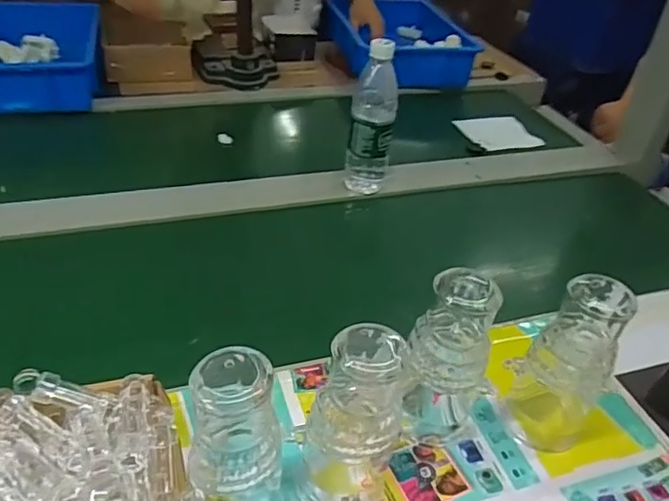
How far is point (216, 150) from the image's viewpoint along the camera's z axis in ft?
3.926

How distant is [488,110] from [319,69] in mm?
384

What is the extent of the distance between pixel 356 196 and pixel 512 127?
1.481 ft

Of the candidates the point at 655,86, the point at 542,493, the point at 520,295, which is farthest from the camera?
the point at 655,86

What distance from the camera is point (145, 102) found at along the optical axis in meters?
1.116

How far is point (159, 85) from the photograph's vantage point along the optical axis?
1.155m

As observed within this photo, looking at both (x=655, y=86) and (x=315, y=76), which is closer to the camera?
(x=655, y=86)

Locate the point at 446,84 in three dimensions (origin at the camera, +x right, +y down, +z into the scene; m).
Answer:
(0.251, -0.373, 1.292)

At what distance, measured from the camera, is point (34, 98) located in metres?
0.982

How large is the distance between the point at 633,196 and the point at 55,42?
1.213 metres

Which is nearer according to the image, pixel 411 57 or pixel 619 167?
pixel 619 167

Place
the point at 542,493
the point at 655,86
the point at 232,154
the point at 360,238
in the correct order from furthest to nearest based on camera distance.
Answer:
1. the point at 232,154
2. the point at 655,86
3. the point at 360,238
4. the point at 542,493

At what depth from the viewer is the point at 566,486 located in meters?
0.526

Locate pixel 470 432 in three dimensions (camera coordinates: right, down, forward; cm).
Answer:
(13.1, 17.6, 55.6)

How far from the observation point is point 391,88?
81.3 cm

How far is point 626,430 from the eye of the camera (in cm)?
57.6

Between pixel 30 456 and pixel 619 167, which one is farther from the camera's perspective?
pixel 619 167

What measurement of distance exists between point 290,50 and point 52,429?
1001 millimetres

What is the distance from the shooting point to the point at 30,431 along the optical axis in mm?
456

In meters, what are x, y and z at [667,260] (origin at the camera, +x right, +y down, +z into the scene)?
(0.573, 0.018, 0.990)

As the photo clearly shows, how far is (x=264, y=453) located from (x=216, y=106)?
897mm

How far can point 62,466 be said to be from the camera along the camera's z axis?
0.440 m

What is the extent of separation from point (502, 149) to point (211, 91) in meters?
0.588
